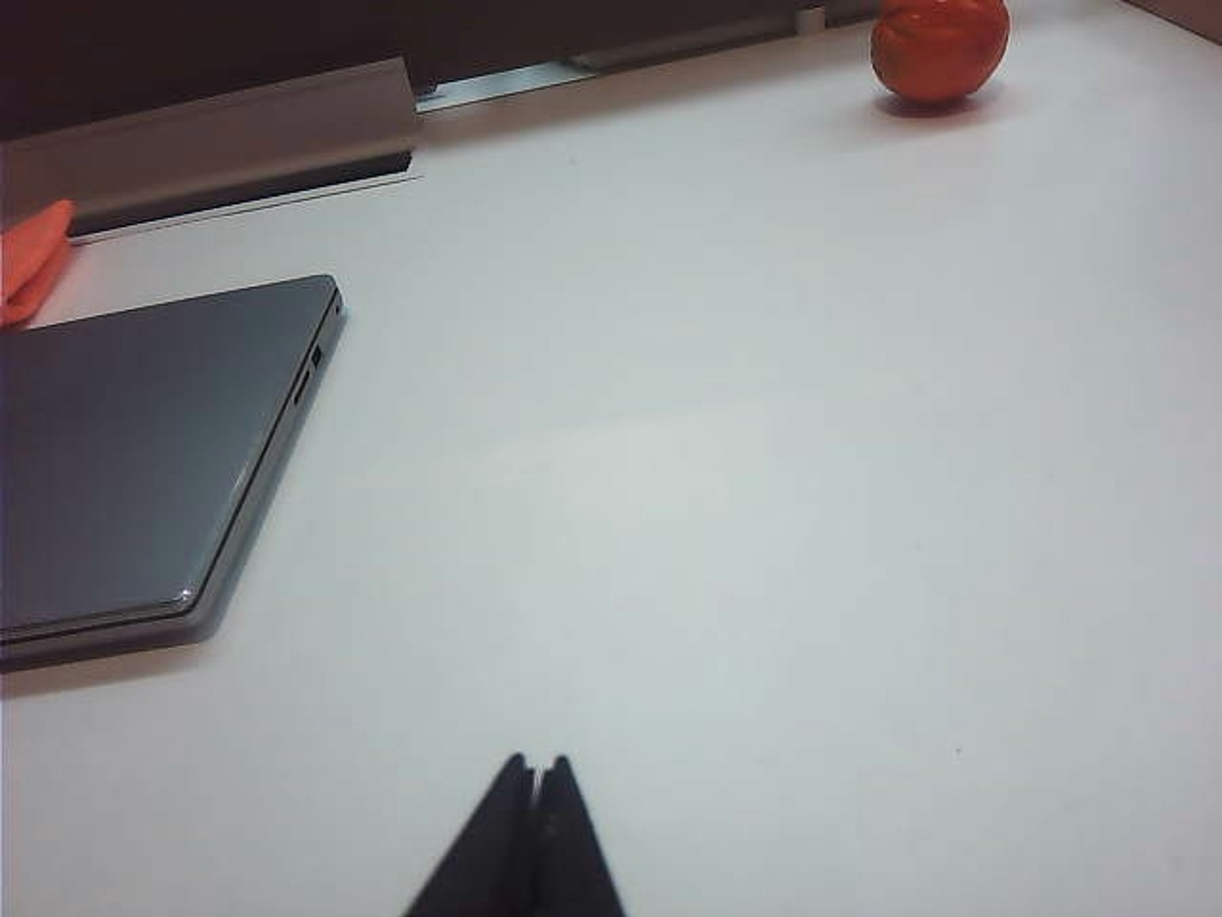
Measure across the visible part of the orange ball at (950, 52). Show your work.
True span ≈ 7.4 cm
Endpoints: (871, 52), (1003, 52)
Span in pixels = 1003 - 871 = 132 px
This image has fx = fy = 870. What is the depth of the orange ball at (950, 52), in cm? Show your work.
Distance from the camera = focal length * true span / span in pixels = 870 * 7.4 / 132 = 48.8 cm
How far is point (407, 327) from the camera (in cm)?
43.4
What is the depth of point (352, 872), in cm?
21.5
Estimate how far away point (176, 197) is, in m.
0.680
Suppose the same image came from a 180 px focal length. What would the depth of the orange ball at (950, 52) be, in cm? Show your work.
Distance from the camera = focal length * true span / span in pixels = 180 * 7.4 / 132 = 10.1 cm
